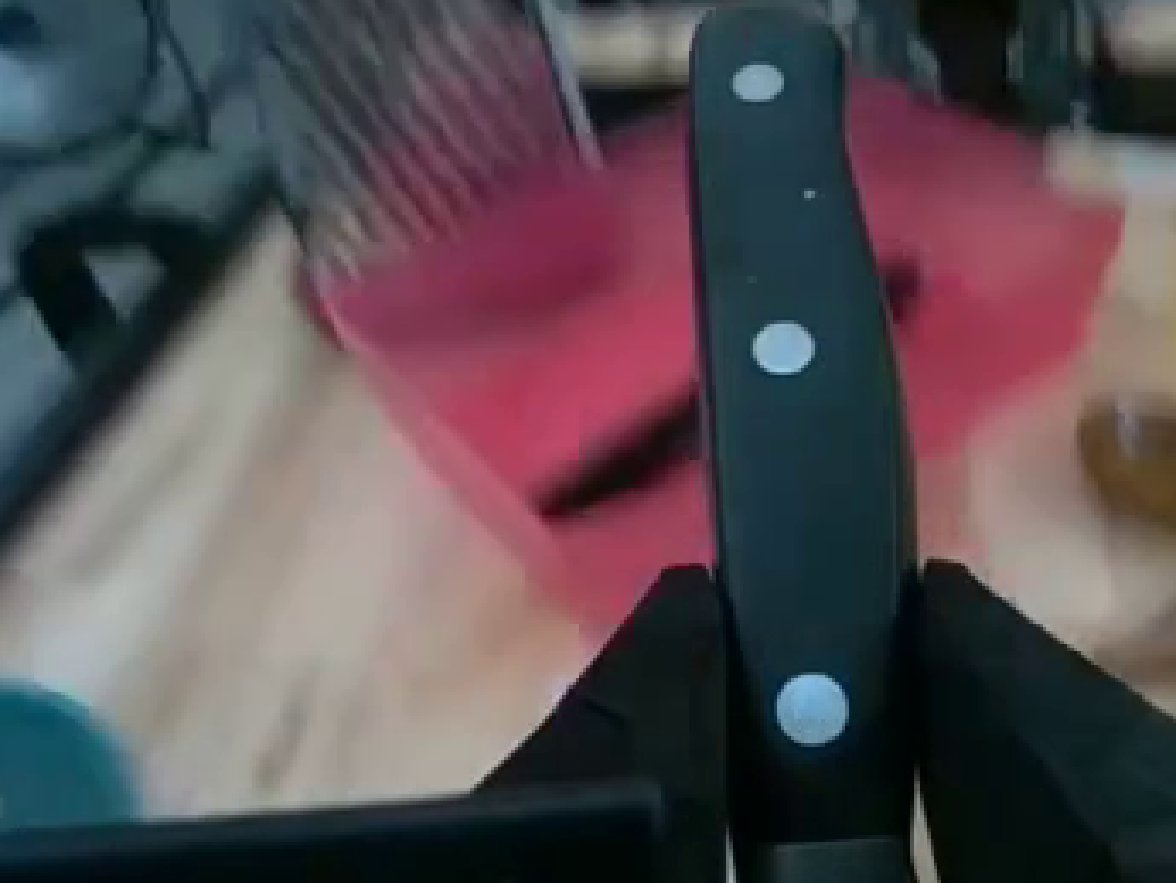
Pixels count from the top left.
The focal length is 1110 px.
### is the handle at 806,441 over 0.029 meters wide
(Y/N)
N

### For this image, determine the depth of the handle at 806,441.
101 millimeters

